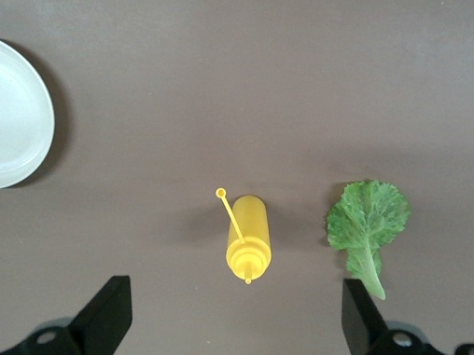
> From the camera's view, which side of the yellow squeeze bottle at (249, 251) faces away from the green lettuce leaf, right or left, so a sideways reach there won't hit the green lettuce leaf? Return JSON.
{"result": "left"}
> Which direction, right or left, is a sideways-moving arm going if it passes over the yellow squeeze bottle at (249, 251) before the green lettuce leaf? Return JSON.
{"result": "right"}
